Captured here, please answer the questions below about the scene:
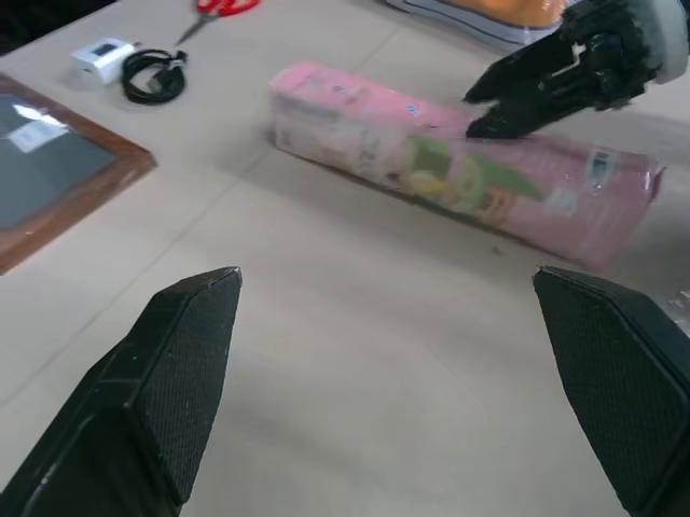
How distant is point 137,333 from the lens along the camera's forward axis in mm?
66

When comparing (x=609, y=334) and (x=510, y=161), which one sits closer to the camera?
(x=609, y=334)

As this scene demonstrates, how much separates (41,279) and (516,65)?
356mm

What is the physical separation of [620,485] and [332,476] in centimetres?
15.1

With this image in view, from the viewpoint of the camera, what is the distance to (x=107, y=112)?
0.404 m

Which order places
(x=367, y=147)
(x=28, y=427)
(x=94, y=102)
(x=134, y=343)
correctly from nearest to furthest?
(x=134, y=343) → (x=28, y=427) → (x=367, y=147) → (x=94, y=102)

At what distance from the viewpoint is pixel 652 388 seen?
61 millimetres

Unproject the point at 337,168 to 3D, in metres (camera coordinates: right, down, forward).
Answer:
(-0.007, -0.070, 0.332)

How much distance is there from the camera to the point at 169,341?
2.56 inches

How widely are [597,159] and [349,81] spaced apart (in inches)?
7.07

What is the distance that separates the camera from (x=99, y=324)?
0.841 ft

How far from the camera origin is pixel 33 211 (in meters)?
0.308

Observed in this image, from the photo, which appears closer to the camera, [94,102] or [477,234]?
[477,234]

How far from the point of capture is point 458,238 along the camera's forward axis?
0.927 ft

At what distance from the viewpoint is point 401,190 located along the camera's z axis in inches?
12.21

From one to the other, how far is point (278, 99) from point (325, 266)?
14.0 centimetres

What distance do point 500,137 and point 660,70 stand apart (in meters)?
0.085

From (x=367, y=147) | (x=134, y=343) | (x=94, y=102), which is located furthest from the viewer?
(x=94, y=102)

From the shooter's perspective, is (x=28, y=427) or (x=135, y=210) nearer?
(x=28, y=427)

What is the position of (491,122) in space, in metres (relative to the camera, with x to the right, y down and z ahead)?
(0.090, -0.086, 0.266)

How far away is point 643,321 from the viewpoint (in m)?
0.067

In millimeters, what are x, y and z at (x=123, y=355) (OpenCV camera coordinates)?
(-33, 14, 62)

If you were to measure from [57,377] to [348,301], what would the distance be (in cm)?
17.1
